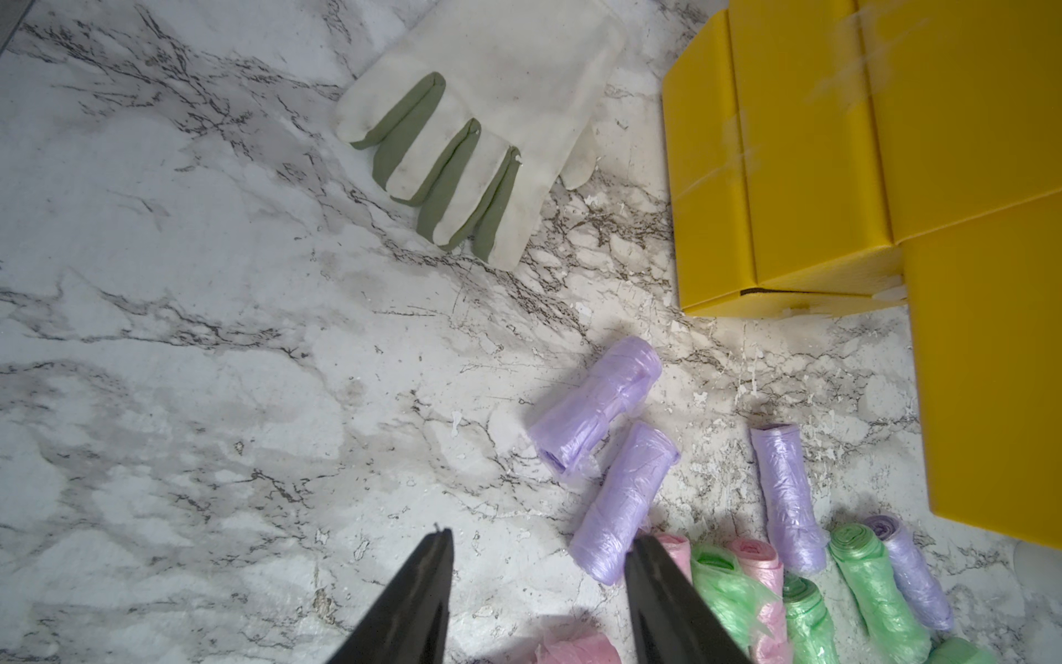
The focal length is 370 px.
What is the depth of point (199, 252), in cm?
20.8
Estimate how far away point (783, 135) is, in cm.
23.1
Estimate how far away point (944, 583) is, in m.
0.384
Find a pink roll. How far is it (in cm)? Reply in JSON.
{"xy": [758, 556], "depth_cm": 27.7}
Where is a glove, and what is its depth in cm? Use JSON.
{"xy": [470, 107], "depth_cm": 26.6}
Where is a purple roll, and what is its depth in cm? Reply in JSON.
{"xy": [617, 513], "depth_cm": 24.1}
